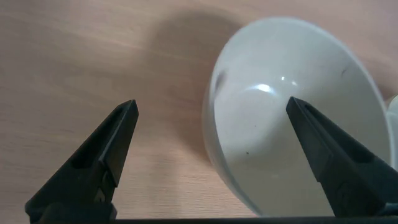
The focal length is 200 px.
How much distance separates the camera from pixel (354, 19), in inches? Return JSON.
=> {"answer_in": 9.4}
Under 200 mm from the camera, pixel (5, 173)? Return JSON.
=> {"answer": true}
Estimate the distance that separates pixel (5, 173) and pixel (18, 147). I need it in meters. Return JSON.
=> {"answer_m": 0.016}
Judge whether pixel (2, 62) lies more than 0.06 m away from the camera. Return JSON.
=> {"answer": true}
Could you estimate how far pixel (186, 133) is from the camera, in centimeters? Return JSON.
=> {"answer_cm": 16.5}
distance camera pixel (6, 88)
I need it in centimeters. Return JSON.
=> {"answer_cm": 13.3}
